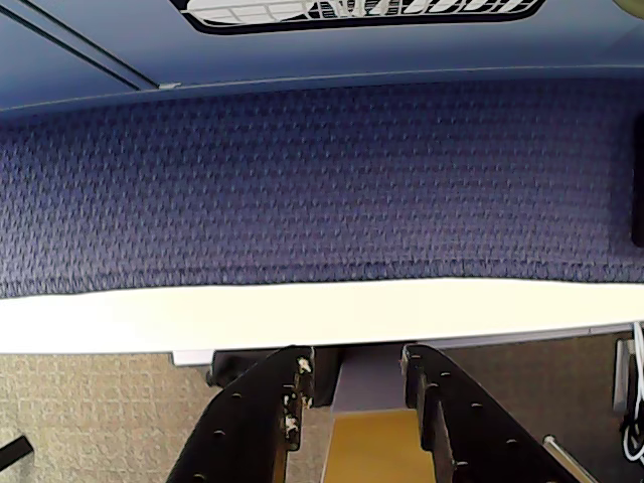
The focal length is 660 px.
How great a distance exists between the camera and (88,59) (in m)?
0.277

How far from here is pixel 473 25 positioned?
0.869 ft
